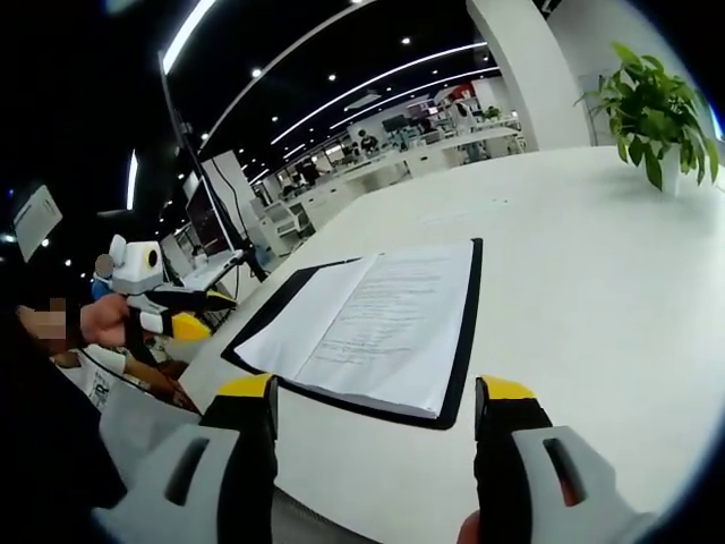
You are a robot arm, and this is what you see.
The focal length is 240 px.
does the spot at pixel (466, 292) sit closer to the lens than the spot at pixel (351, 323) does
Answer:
yes
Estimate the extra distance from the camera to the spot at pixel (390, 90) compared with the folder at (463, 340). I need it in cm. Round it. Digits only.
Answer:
452
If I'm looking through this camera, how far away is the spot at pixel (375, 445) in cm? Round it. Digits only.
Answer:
17
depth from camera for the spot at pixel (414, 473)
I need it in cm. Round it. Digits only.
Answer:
14
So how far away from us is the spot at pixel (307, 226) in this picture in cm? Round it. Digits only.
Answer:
332
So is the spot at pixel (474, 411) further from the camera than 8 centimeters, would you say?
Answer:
yes
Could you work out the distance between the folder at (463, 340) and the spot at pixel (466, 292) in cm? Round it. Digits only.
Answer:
7
